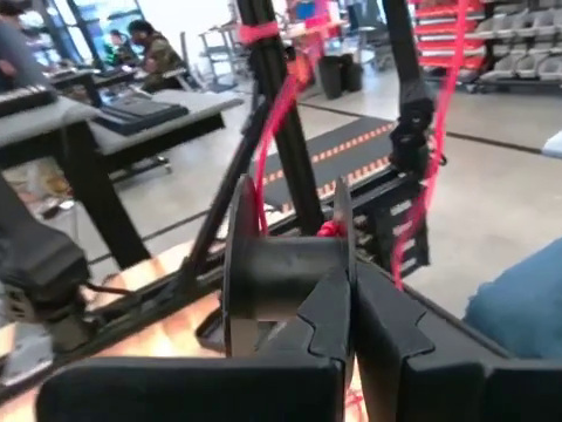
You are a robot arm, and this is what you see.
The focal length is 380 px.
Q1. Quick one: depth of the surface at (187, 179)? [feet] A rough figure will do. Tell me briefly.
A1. The surface at (187, 179) sits about 11 feet away.

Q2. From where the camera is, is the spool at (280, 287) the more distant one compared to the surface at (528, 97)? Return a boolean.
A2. false

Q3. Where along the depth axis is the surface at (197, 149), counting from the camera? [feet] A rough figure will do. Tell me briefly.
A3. Somewhere near 13 feet.

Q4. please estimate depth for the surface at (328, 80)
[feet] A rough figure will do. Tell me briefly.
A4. Around 14 feet.

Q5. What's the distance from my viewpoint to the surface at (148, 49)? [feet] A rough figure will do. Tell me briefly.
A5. 12 feet, roughly.

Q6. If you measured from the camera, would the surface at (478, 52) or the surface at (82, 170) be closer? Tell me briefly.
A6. The surface at (82, 170), by the look of it.

